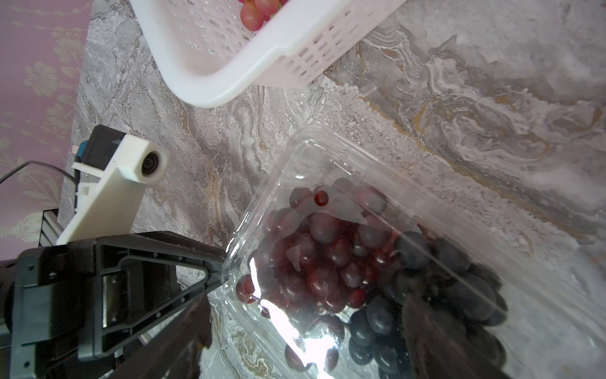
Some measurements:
> Imagine someone sliding the container at column 543, row 325 over to the white basket at column 211, row 57. Right or left, in the image?
Left.
> With the white basket at column 211, row 57 as the reference, is the container at column 543, row 325 down or up on screen?
Down.
